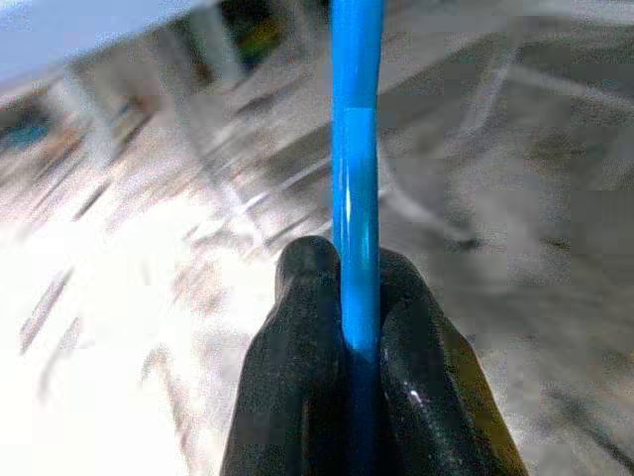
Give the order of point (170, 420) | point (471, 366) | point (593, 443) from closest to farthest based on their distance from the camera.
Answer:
point (471, 366) < point (593, 443) < point (170, 420)

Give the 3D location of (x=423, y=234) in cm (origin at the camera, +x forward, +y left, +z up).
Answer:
(94.1, -24.2, 0.6)

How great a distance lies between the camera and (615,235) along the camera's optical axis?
2.766 ft

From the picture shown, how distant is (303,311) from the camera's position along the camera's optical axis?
0.07m

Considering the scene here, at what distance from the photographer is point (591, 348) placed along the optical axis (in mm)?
749

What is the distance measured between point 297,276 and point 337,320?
0.01 meters

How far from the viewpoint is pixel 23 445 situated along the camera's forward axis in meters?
0.83

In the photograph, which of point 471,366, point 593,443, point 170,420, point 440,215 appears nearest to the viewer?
point 471,366

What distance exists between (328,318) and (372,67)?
1.70 inches

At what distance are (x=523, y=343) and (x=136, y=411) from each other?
79.1cm

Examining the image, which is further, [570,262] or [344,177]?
[570,262]

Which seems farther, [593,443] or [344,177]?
[593,443]

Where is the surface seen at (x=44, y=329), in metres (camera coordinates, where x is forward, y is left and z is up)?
(1.030, 0.719, -0.241)

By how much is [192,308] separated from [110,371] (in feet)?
0.72

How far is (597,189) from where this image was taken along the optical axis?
919 millimetres

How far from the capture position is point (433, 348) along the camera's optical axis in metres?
0.06

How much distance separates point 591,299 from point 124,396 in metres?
0.98

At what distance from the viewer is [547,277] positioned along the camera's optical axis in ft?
2.69

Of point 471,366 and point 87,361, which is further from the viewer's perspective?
point 87,361

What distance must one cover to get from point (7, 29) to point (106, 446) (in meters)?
0.81

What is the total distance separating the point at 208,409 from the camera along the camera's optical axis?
787mm

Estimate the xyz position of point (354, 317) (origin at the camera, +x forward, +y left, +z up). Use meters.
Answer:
(0.066, -0.006, -0.013)

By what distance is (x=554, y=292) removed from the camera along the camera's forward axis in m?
0.80
